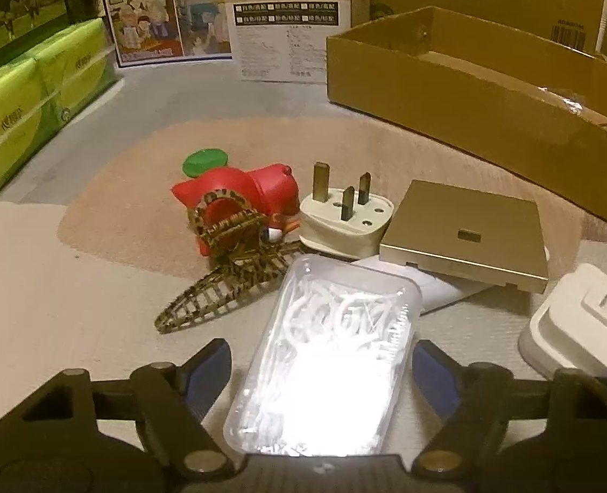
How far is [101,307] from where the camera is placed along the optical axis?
8.26 inches

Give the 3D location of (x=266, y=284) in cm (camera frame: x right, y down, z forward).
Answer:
(-2.0, 2.0, 21.5)

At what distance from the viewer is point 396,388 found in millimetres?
146

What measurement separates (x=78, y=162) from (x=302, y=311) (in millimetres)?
288

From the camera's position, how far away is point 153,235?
0.249 m

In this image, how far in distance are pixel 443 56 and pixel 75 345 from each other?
493 mm

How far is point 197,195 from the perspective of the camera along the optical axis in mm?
214

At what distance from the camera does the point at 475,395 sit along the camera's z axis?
0.264 feet

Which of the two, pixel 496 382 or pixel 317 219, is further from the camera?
pixel 317 219

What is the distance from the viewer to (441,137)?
30.1 centimetres

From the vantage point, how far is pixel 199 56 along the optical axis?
48.3 cm

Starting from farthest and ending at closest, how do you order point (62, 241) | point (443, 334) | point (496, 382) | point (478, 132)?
point (478, 132), point (62, 241), point (443, 334), point (496, 382)

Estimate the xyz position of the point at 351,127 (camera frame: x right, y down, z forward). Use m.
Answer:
(0.040, -0.101, 0.328)

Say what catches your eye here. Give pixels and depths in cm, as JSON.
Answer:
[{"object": "red toy", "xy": [269, 187], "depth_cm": 22.8}, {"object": "three-pin plug", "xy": [345, 220], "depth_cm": 21.1}, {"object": "brown hair clip", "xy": [226, 284], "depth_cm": 21.4}, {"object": "flat gold box", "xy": [468, 236], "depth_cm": 19.9}, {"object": "charger", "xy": [587, 333], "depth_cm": 14.1}]

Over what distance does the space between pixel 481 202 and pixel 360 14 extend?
0.879 ft

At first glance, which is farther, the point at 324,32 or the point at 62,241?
the point at 324,32

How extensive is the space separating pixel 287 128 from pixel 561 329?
26.5cm

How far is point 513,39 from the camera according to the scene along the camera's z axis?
37.4 centimetres
